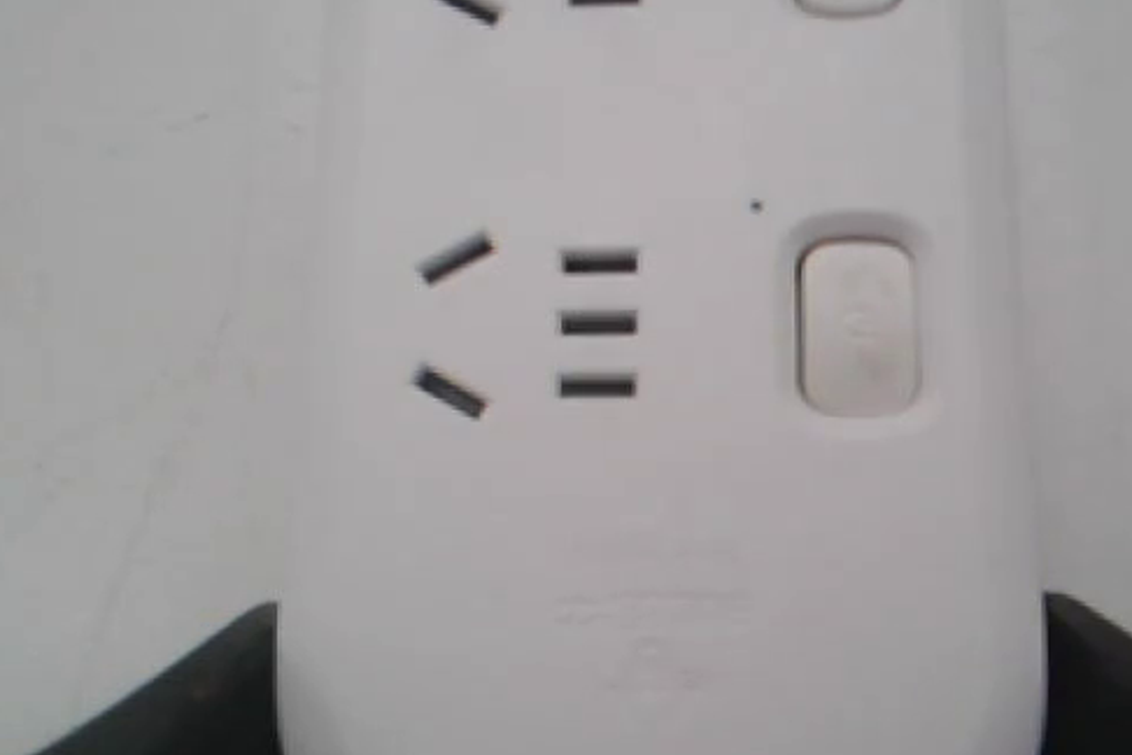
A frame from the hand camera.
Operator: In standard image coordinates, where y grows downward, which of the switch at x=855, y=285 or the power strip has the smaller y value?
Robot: The switch
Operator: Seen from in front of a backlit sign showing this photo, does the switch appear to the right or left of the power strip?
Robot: Right
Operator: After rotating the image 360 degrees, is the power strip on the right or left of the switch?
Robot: Left
